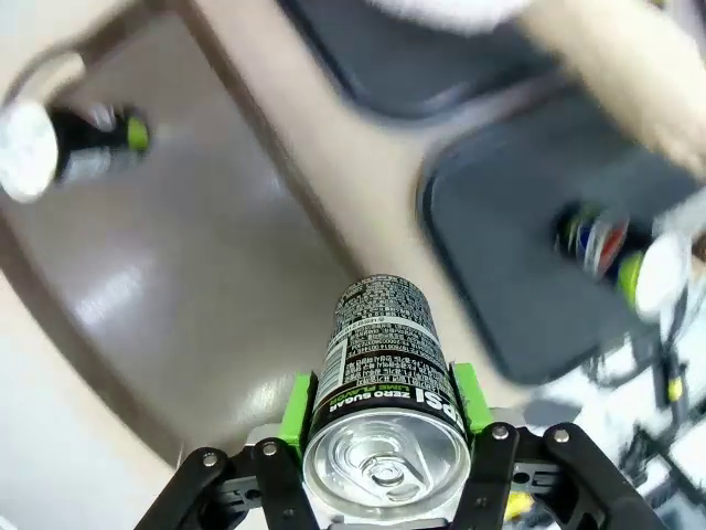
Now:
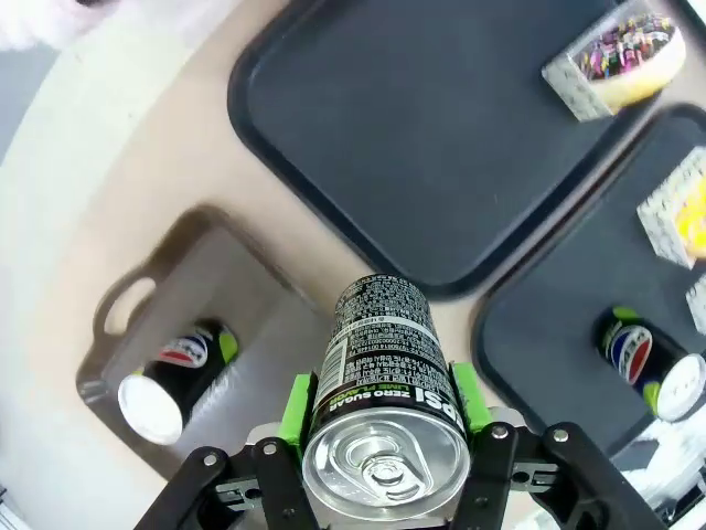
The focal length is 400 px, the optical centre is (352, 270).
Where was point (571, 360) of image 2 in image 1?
[525, 250]
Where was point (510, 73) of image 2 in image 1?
out of view
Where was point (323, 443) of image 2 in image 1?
moved
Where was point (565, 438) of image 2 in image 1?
on the gripper
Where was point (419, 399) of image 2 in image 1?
on the gripper
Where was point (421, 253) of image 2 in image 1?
[383, 72]
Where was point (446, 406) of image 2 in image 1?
on the gripper
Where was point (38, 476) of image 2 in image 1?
out of view
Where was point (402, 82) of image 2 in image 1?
out of view
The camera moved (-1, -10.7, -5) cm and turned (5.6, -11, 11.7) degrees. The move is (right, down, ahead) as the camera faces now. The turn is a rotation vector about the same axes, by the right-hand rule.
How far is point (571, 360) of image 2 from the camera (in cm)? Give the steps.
Same point in image 1: (525, 250)
Lens distortion: too large to triangulate
Estimated depth ≈ 33.0 cm
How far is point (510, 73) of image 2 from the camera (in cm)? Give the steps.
Same point in image 1: out of view, so can't triangulate
Estimated depth ≈ 27.2 cm
